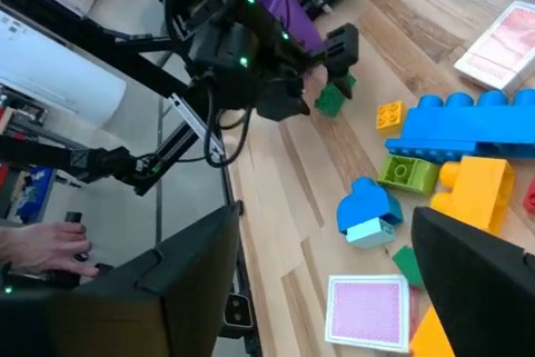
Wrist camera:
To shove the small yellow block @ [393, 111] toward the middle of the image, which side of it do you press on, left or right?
right
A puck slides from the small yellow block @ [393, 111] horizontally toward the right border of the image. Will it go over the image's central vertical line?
no
